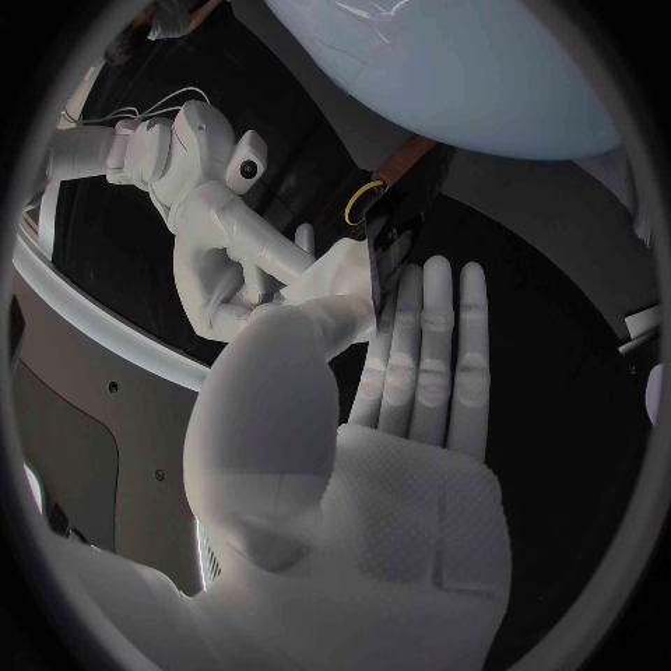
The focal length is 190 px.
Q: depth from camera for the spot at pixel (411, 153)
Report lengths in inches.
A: 9
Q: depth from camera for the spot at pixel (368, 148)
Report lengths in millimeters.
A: 407
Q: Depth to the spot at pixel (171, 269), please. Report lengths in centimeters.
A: 85
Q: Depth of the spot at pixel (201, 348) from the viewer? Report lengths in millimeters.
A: 1257
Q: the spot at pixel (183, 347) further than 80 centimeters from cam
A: Yes.
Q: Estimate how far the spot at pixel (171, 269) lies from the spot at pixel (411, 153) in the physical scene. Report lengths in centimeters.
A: 127
